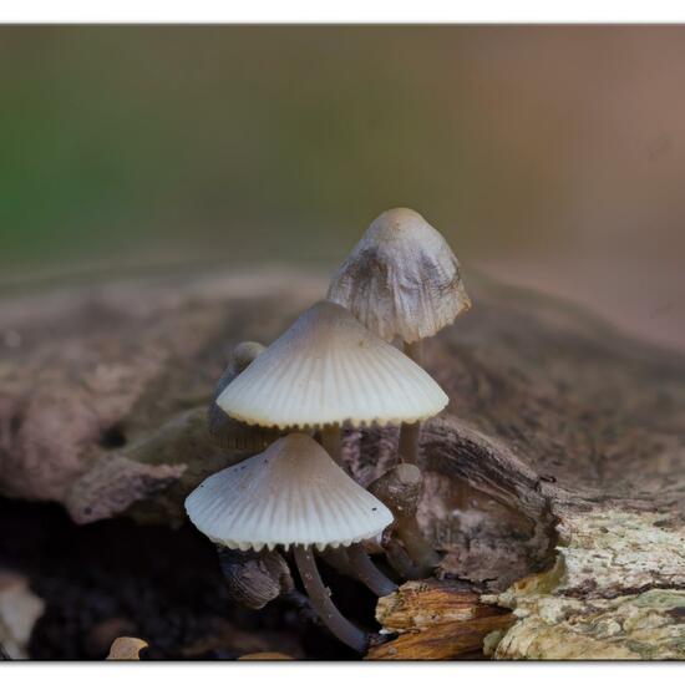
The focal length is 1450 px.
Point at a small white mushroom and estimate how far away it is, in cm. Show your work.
Pixel: (402, 289)
Endpoints: (395, 209), (415, 461)
Span in pixels = sqrt((415 - 395)**2 + (461 - 209)**2) = 253 px
Real span ~ 2.8 cm
Depth = focal length * real span / span in pixels = 1450 * 2.8 / 253 = 16.0 cm
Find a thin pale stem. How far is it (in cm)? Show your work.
Pixel: (411, 429)
Endpoints: (409, 462), (417, 340)
Span in pixels = sqrt((417 - 409)**2 + (462 - 340)**2) = 122 px
Real span ~ 1.5 cm
Depth = focal length * real span / span in pixels = 1450 * 1.5 / 122 = 17.8 cm
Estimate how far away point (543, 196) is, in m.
0.19
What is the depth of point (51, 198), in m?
0.20
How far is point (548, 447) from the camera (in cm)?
18.7
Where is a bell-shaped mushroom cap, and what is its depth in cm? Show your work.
Pixel: (331, 379)
Endpoints: (229, 384), (439, 386)
Span in pixels = sqrt((439 - 229)**2 + (386 - 384)**2) = 210 px
Real span ~ 2.2 cm
Depth = focal length * real span / span in pixels = 1450 * 2.2 / 210 = 15.2 cm
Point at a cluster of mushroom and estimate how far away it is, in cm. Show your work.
Pixel: (331, 400)
Endpoints: (275, 590), (410, 209)
Span in pixels = sqrt((410 - 275)**2 + (590 - 209)**2) = 404 px
Real span ~ 4.3 cm
Depth = focal length * real span / span in pixels = 1450 * 4.3 / 404 = 15.4 cm
